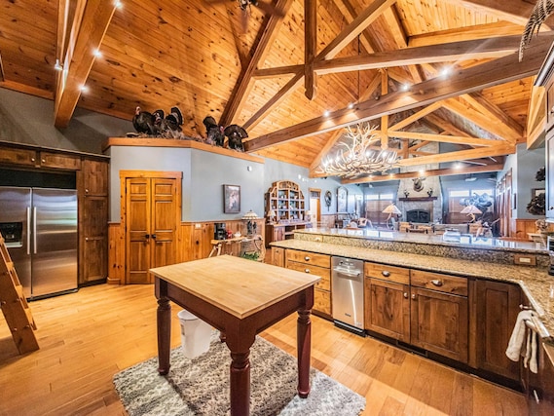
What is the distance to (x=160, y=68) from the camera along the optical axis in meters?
4.58

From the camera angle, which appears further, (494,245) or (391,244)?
(391,244)

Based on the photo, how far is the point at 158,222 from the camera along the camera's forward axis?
183 inches

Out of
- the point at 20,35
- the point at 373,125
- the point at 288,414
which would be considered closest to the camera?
the point at 288,414

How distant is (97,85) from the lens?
4368 mm

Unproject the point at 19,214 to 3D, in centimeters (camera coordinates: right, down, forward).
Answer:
(-374, 10, 356)

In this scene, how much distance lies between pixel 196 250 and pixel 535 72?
5.71 metres

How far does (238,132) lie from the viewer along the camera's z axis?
19.2 ft

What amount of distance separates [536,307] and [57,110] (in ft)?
19.6

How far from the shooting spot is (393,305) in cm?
231

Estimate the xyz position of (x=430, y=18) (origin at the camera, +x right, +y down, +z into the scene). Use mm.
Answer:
(2494, -3045, 3567)

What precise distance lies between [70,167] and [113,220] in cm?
112

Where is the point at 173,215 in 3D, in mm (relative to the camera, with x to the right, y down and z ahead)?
(-2046, 156, 4714)

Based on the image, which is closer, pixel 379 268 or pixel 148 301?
pixel 379 268

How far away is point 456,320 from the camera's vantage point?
194 cm

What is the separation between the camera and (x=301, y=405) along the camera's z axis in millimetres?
1688

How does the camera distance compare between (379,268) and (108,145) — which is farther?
(108,145)

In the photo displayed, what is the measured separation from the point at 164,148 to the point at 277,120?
3.30 meters

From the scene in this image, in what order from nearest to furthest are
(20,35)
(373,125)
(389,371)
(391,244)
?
(389,371)
(391,244)
(20,35)
(373,125)

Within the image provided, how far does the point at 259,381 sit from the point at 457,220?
12.1 m

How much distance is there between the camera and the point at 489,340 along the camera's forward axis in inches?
70.4

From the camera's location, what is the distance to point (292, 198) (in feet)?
28.1

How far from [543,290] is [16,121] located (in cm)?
681
